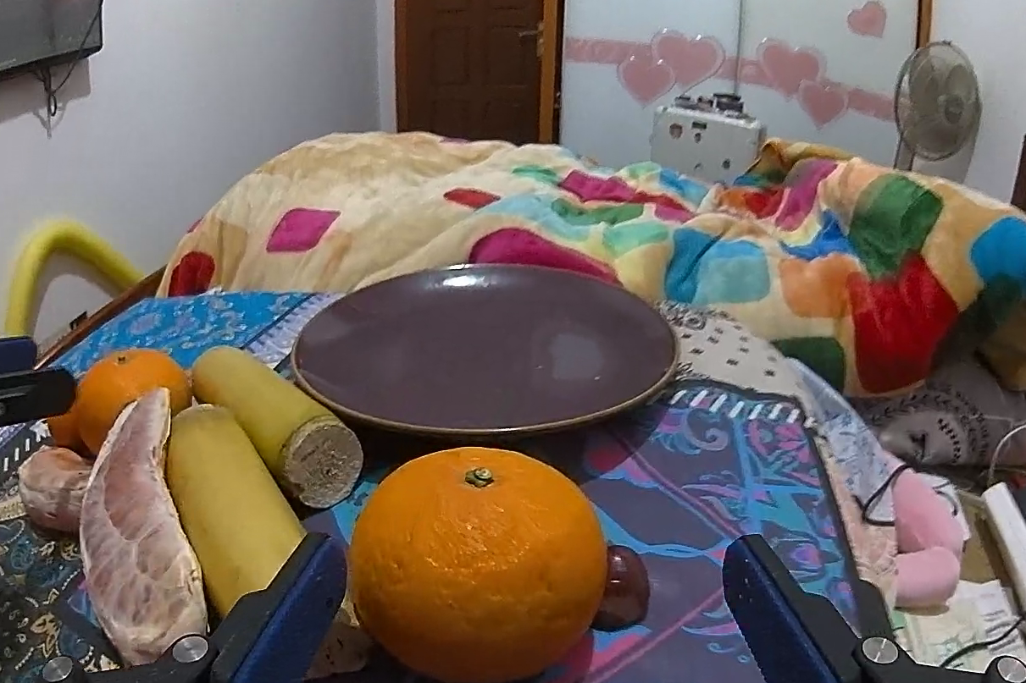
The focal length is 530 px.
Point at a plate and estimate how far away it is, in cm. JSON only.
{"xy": [487, 352], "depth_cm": 27.7}
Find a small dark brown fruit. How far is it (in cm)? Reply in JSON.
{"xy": [623, 585], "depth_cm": 14.7}
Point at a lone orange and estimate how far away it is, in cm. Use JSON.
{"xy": [478, 564], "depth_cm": 10.7}
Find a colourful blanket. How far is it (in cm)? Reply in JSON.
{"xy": [716, 242], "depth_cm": 57.6}
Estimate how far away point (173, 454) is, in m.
0.149
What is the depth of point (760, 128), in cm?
140.8
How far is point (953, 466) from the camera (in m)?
0.471
